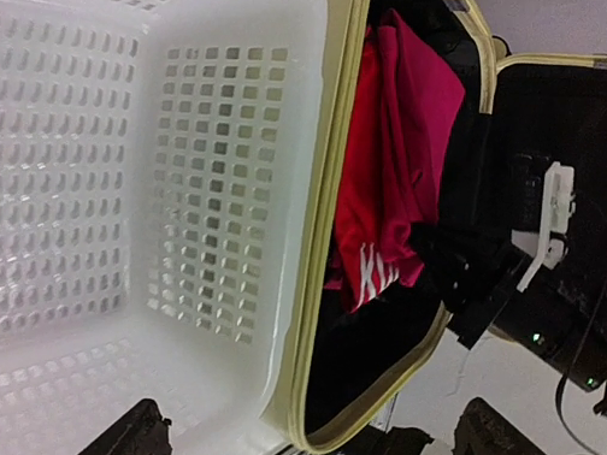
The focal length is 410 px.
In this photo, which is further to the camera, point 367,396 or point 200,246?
point 367,396

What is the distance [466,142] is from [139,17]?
452 mm

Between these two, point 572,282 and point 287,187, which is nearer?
point 287,187

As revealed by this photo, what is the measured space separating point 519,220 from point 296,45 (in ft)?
0.614

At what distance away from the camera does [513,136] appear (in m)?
0.524

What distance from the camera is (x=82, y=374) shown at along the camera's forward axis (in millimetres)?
202

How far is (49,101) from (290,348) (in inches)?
7.54

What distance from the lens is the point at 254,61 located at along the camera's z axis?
19.8 centimetres

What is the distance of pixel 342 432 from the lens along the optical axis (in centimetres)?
31.7

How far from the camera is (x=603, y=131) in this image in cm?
44.7

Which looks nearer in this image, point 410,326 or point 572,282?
point 572,282

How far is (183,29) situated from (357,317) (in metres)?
0.360

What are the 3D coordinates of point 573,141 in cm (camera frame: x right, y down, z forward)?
(37.2, -11.6, 47.4)

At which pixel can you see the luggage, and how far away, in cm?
[324, 232], 21.8 cm

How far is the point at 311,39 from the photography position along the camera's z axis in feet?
0.612

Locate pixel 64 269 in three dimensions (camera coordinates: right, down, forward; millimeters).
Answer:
(-141, 25, 215)

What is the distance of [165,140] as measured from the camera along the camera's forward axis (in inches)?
8.86

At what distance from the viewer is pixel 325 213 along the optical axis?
21.6cm
